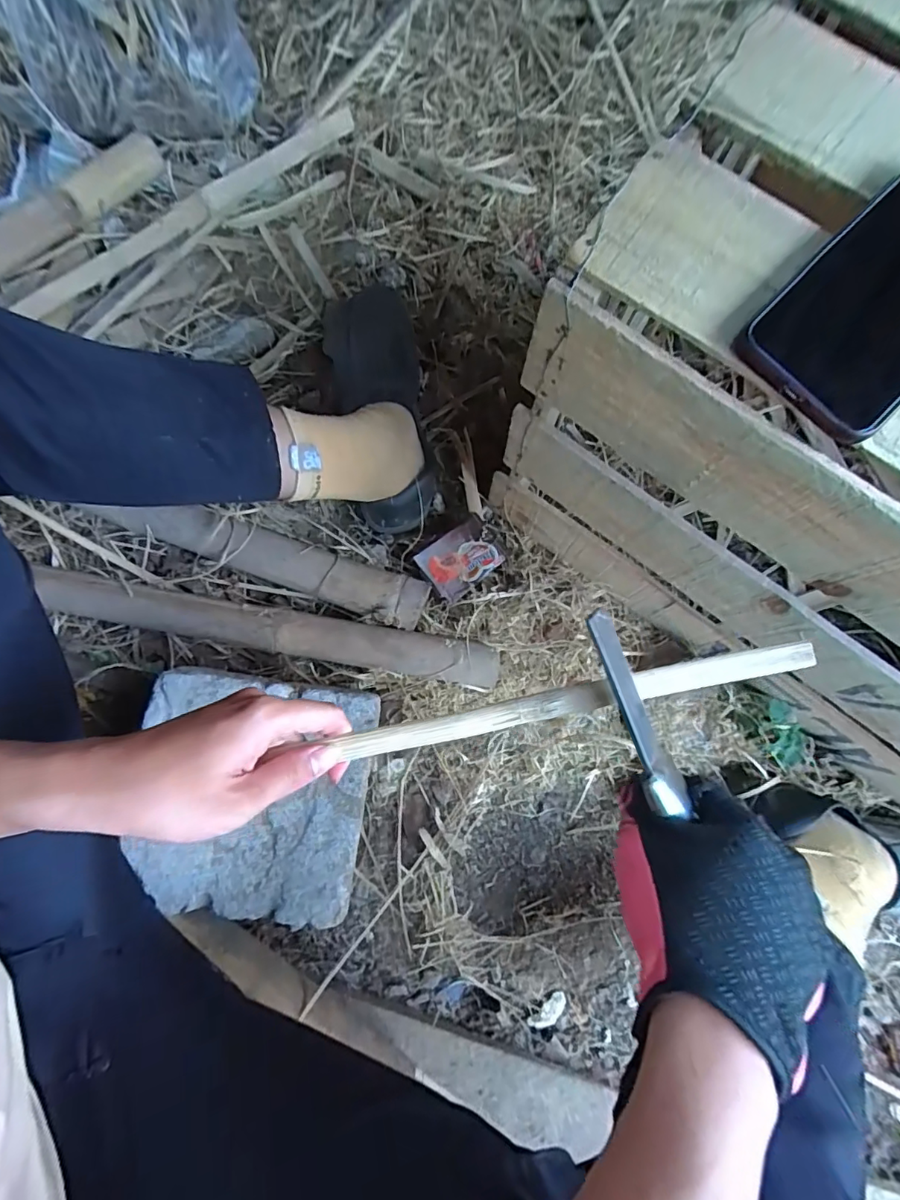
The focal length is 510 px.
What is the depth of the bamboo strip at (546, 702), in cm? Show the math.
Opposite edges: (335, 748), (813, 652)
True size ≈ 30.0 cm
Size in the image = √((813 − 335)² + (748 − 652)²) = 488 px
Distance from the camera = focal length × true size / size in the image = 510 × 30.0 / 488 = 31.4 cm
